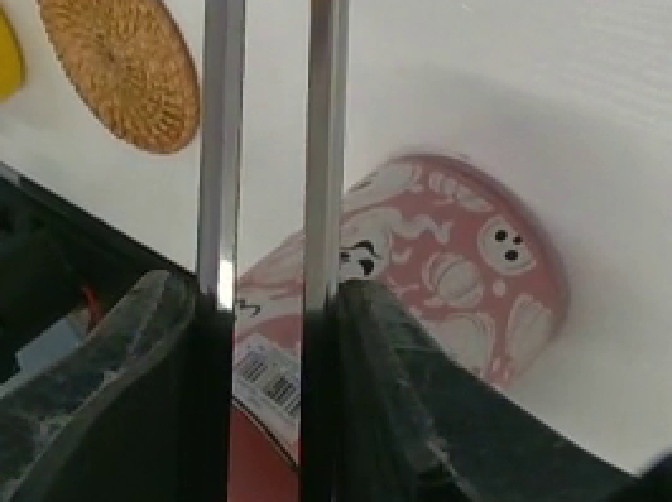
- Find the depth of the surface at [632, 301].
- 316mm
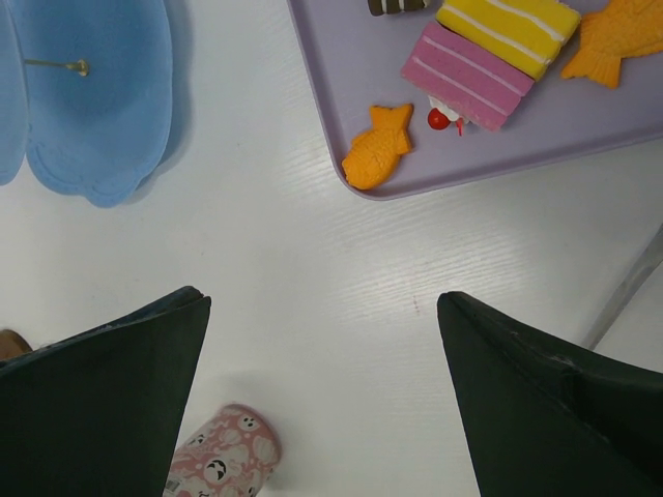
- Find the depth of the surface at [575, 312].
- 260mm
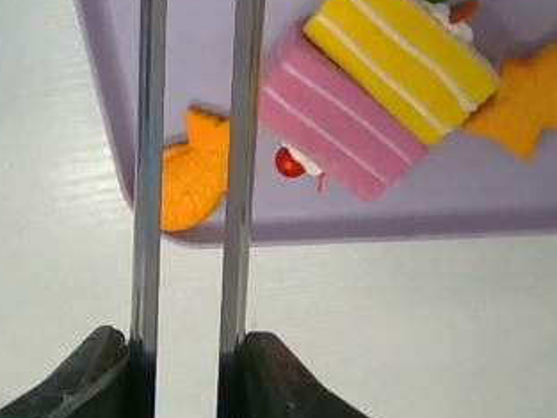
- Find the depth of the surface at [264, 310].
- 345mm
